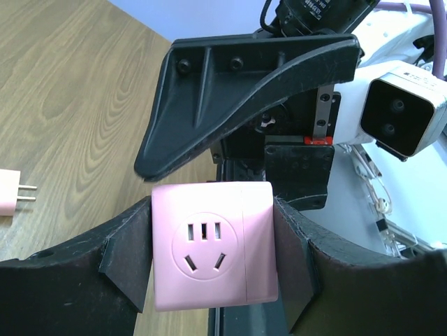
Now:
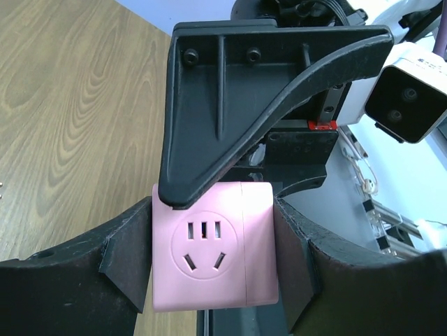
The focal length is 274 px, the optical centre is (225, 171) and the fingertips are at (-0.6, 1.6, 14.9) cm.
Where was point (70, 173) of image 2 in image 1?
[96, 180]
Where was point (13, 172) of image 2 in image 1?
[46, 177]
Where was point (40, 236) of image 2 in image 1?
[67, 237]
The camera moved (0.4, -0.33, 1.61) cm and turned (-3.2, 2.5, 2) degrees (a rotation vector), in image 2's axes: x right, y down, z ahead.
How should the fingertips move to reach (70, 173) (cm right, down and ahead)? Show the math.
Match in image 1: (96, 180)
Lens distortion: small
With the camera's turn undone = (96, 180) rotated by (3.2, -2.5, -2) degrees = (81, 170)
Parallax in x = 81 - 70 = 11 px
Pixels from centre = 81 - 225 = -144 px
Depth = (focal length × move right - pixels from centre × move ahead) / parallax = (274 × 0.4 - (-144) × 1.61) / 11 = (109.6 - (-231.84)) / 11 = 341.44 / 11 = 31.0 cm
Right of the camera = (x - centre x) × depth / focal length = (70 - 225) × 31.0 / 274 = -17.5 cm
Down from the camera = (y - centre y) × depth / focal length = (173 - 171) × 31.0 / 274 = 0.2 cm
Offset = (right, down, depth) - fingertips = (-17.5, 0.2, 31.0) - (-0.6, 1.6, 14.9) = (-16.9, -1.4, 16.1) cm
Would the fingertips close on that exact spot? no
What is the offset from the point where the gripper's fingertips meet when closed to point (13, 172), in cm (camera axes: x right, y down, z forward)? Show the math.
Match in image 1: (46, 177)
Lens distortion: small
With the camera's turn undone = (46, 177) rotated by (3.2, -2.5, -2) degrees = (29, 168)
Parallax in x = 29 - 13 = 16 px
Pixels from centre = 29 - 225 = -196 px
Depth = (focal length × move right - pixels from centre × move ahead) / parallax = (274 × 0.4 - (-196) × 1.61) / 16 = (109.6 - (-315.56)) / 16 = 425.16 / 16 = 26.6 cm
Right of the camera ≈ -20.9 cm
Down from the camera ≈ 0.1 cm
Offset = (right, down, depth) - fingertips = (-20.9, 0.1, 26.6) - (-0.6, 1.6, 14.9) = (-20.3, -1.5, 11.7) cm
Would the fingertips close on that exact spot? no
